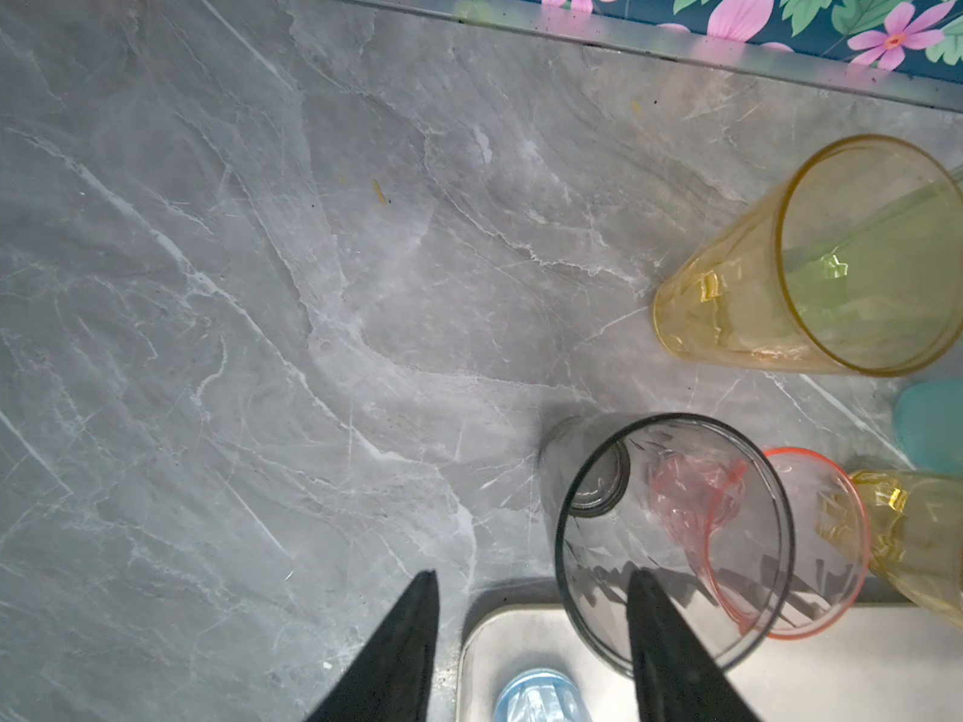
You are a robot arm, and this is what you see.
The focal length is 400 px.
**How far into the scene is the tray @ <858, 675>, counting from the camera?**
approx. 0.285 meters

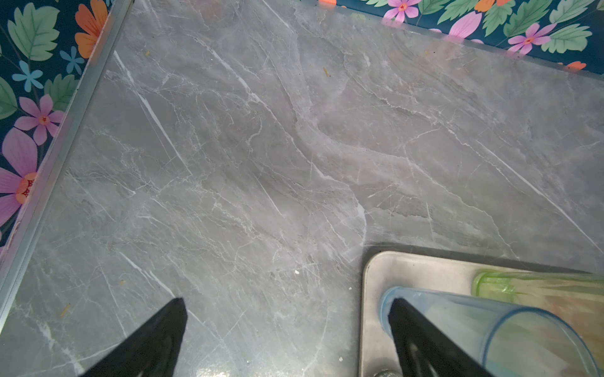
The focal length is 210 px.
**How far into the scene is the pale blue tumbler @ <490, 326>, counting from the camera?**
approx. 0.133 meters

